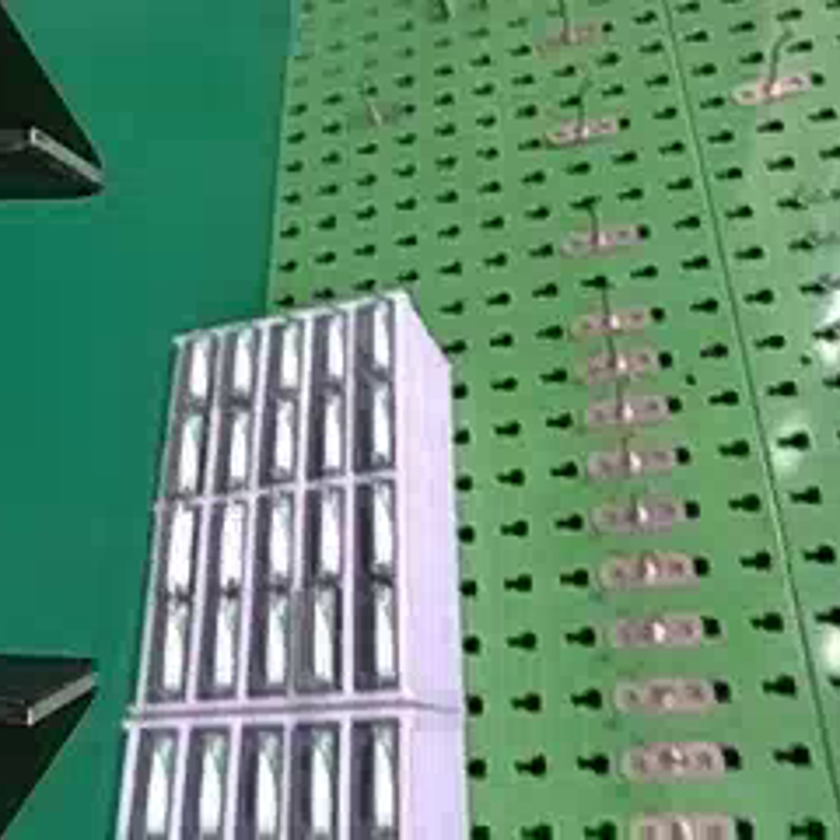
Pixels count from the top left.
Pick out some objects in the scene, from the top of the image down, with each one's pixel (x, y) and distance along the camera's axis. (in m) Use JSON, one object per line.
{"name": "metal pegboard hook", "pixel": [771, 85], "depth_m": 0.797}
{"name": "metal pegboard hook", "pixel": [579, 131], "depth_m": 0.843}
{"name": "metal pegboard hook", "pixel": [596, 236], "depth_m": 0.787}
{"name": "metal pegboard hook", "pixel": [631, 320], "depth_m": 0.738}
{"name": "metal pegboard hook", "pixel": [628, 460], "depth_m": 0.685}
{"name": "metal pegboard hook", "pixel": [638, 512], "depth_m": 0.664}
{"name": "white storage rack", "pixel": [302, 656], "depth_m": 0.539}

